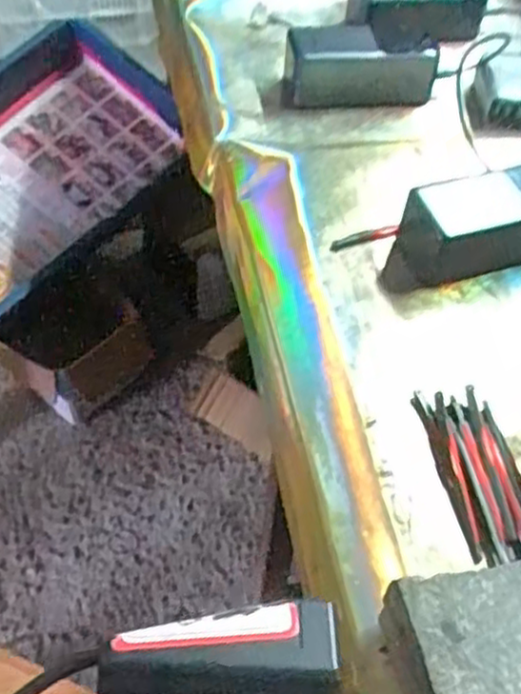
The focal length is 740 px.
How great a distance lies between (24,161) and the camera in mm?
1067

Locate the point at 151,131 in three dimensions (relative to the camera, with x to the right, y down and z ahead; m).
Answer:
(-0.157, -0.311, 1.089)

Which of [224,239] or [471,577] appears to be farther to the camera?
[224,239]

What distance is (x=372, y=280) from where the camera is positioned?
0.514 metres

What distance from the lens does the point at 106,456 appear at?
1.027 m

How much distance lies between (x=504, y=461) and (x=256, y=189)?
11.12 inches

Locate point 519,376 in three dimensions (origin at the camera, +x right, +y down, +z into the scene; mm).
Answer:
(168, 19, 475)

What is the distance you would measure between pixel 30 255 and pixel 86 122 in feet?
0.726

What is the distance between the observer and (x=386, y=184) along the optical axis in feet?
1.911

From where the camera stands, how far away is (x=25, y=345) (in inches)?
37.52

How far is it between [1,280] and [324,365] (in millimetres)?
677

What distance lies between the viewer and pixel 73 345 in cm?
96.8

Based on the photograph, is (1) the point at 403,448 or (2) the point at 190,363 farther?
(2) the point at 190,363

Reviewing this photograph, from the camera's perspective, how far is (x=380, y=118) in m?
0.656

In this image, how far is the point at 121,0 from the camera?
149.3 centimetres

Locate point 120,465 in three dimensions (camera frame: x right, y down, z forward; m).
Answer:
(-0.193, 0.163, 1.023)

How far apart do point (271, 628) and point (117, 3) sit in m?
1.521

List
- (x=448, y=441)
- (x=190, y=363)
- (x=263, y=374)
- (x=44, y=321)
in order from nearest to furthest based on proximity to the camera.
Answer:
(x=448, y=441) → (x=263, y=374) → (x=44, y=321) → (x=190, y=363)

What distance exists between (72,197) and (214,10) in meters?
0.385

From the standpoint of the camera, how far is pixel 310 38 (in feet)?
2.119

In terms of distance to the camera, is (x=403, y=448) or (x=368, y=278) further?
(x=368, y=278)

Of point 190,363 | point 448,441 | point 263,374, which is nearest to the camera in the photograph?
point 448,441

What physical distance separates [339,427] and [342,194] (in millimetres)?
199
